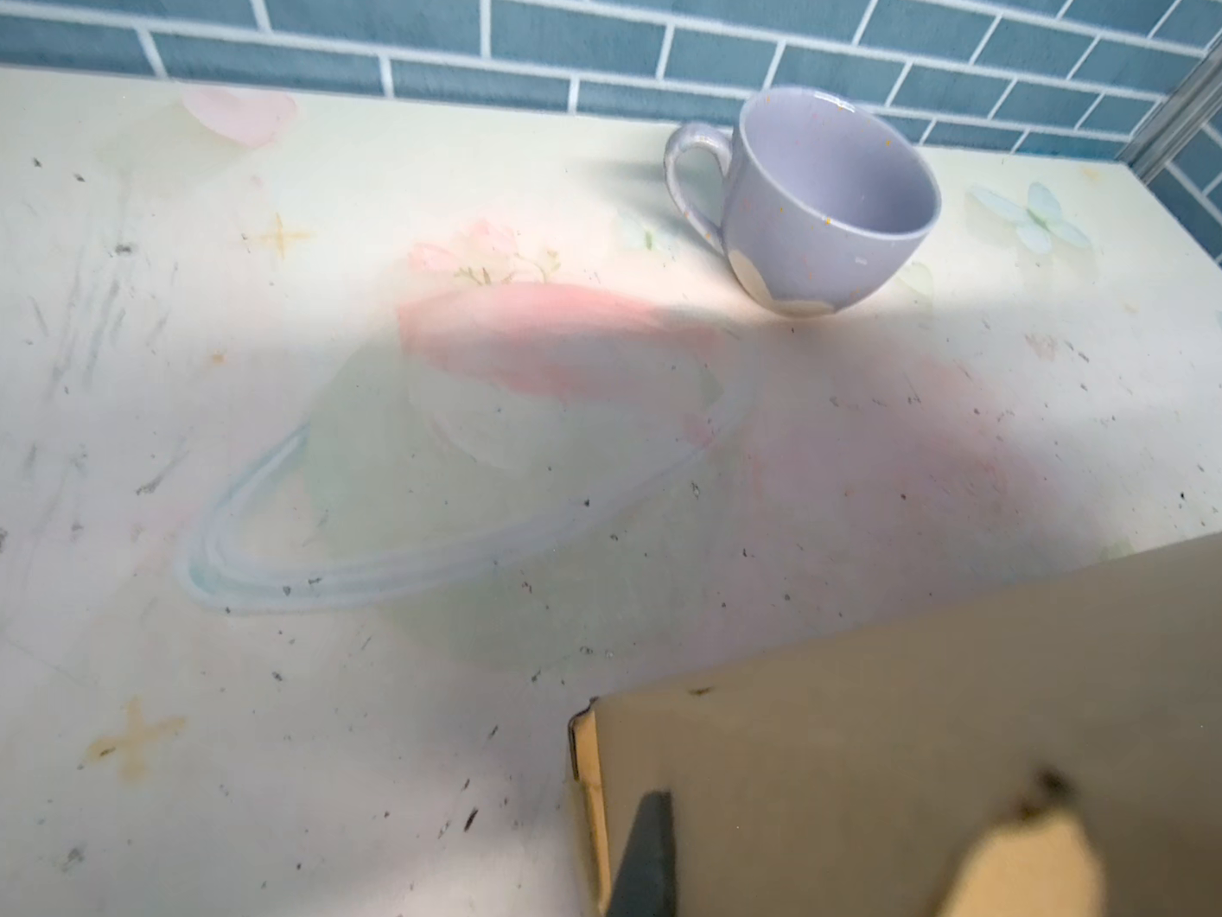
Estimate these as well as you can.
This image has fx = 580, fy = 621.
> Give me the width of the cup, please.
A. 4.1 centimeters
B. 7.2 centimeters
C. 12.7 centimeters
C
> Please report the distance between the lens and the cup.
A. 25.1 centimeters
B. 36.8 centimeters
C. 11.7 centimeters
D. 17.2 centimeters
B
